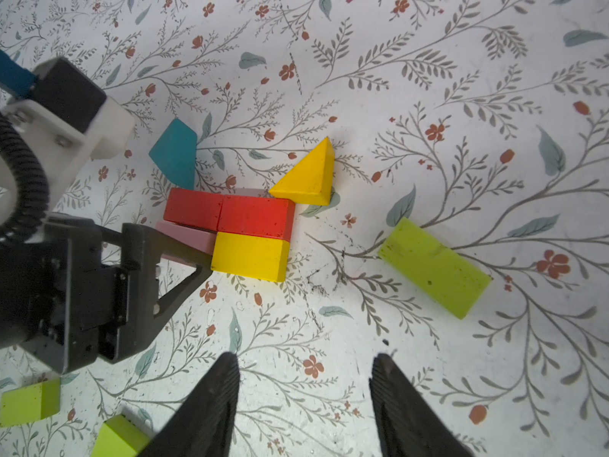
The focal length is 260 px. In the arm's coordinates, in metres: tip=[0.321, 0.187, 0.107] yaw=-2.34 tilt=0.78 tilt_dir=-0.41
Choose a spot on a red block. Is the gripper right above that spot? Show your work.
Red block: at (238, 229)
Spot straight below the gripper: (349, 335)
Error right in the image ≈ -0.084 m
Error up in the image ≈ 0.073 m
Image right, in the arm's axes = (cos(yaw), sin(yaw)) = (cos(-2.34), sin(-2.34)) = (-0.696, -0.718)
Image up, in the arm's axes = (-sin(yaw), cos(yaw)) = (0.718, -0.696)
Move = error right · image right + error up · image up = -0.084 · (-0.696, -0.718) + 0.073 · (0.718, -0.696) = (0.111, 0.010) m
New position = tip + move = (0.321, 0.187) + (0.111, 0.010) = (0.432, 0.197) m
Length of the move = √(0.111² + 0.010²) = 0.111 m
Lined up (within 0.02 m)? 0.111 ≥ 0.02, so no
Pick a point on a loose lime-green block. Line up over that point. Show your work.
Loose lime-green block: at (435, 267)
Spot straight below the gripper: (349, 335)
Error right in the image ≈ 0.057 m
Error up in the image ≈ 0.042 m
Image right, in the arm's axes = (cos(yaw), sin(yaw)) = (cos(-2.34), sin(-2.34)) = (-0.696, -0.718)
Image up, in the arm's axes = (-sin(yaw), cos(yaw)) = (0.718, -0.696)
Move = error right · image right + error up · image up = 0.057 · (-0.696, -0.718) + 0.042 · (0.718, -0.696) = (-0.010, -0.070) m
New position = tip + move = (0.321, 0.187) + (-0.010, -0.070) = (0.311, 0.117) m
Length of the move = √((-0.010)² + (-0.070)²) = 0.071 m
Lined up already (within 0.02 m)? 0.071 ≥ 0.02, so no
